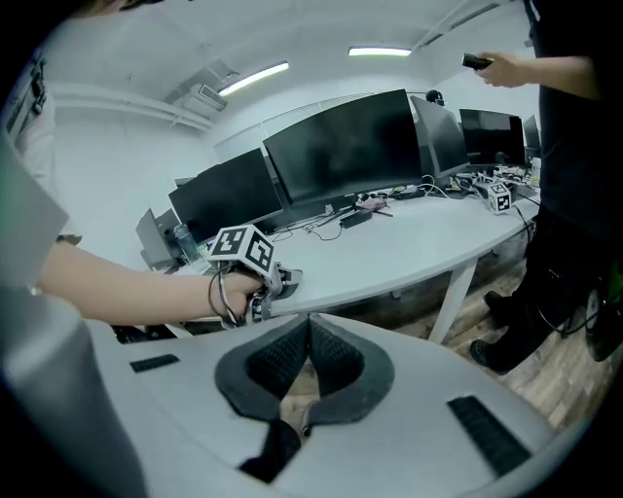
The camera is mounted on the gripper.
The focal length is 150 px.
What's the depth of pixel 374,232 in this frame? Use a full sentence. The camera's distance to pixel 374,232 comes out to 0.471 m.
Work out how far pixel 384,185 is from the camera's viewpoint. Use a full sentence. Looking through the camera, pixel 384,185 is about 0.546 m away.
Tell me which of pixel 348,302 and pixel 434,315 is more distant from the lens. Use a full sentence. Comparing pixel 348,302 with pixel 434,315, the object at greater depth is pixel 434,315.
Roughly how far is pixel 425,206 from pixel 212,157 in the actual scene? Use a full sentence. The distance of pixel 425,206 from pixel 212,157 is about 3.806 m.
